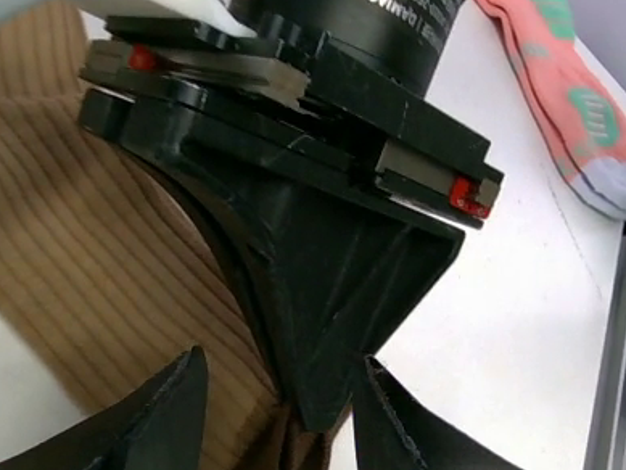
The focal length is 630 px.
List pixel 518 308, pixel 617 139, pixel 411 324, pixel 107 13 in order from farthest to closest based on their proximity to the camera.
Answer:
pixel 617 139 → pixel 518 308 → pixel 411 324 → pixel 107 13

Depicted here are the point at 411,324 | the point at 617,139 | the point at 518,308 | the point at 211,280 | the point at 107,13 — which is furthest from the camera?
the point at 617,139

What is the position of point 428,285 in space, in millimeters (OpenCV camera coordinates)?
(35, 16, 191)

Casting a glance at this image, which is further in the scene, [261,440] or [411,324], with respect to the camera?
[411,324]

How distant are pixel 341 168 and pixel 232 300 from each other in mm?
94

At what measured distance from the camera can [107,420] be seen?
0.316 feet

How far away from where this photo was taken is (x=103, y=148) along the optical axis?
0.766ft

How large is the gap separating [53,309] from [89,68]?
0.08 m

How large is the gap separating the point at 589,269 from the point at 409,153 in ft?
0.99

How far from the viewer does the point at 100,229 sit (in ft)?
0.72

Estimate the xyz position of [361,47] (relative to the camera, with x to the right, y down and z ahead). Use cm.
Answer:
(1.1, -4.3, 15.0)

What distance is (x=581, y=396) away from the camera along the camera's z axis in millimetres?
344

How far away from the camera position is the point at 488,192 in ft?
0.58

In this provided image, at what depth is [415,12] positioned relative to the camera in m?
0.15

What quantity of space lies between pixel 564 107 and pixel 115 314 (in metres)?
0.37

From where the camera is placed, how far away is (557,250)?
1.312 ft

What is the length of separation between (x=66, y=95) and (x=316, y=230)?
130 mm

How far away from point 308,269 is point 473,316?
0.18 metres

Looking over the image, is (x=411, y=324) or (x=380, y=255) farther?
(x=411, y=324)

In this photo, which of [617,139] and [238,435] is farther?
[617,139]

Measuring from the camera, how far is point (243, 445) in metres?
0.21

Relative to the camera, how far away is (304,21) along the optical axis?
0.15 m

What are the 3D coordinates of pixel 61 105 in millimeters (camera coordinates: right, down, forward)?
(-92, -47, 233)
